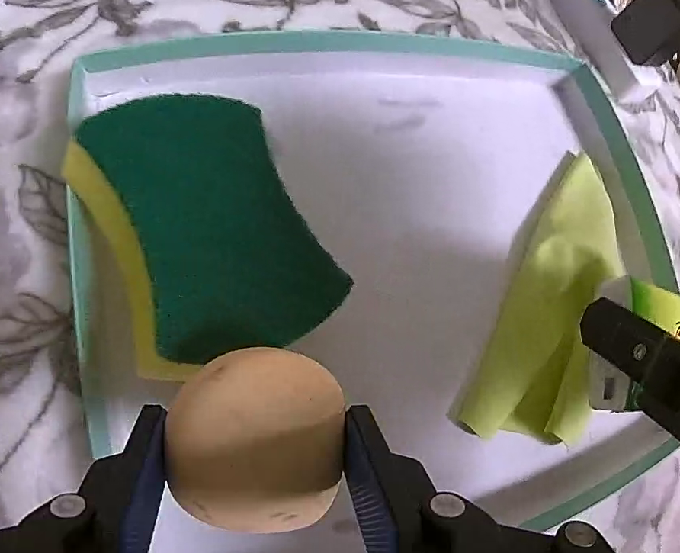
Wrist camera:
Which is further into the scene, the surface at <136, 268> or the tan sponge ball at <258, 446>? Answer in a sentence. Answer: Checking the surface at <136, 268> against the tan sponge ball at <258, 446>, the farther from the camera turns out to be the surface at <136, 268>.
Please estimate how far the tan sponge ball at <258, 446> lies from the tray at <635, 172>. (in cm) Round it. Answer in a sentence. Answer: The distance from the tan sponge ball at <258, 446> to the tray at <635, 172> is 26 cm.
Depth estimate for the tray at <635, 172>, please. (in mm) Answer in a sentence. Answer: Along the camera's viewing axis, the tray at <635, 172> is 233 mm out.
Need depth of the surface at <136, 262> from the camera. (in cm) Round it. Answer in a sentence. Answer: Relative to the camera, the surface at <136, 262> sits at a depth of 14 cm.
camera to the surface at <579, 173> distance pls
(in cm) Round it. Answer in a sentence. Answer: From the viewpoint of this photo, the surface at <579, 173> is 24 cm away.
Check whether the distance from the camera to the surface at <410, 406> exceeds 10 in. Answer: Nope
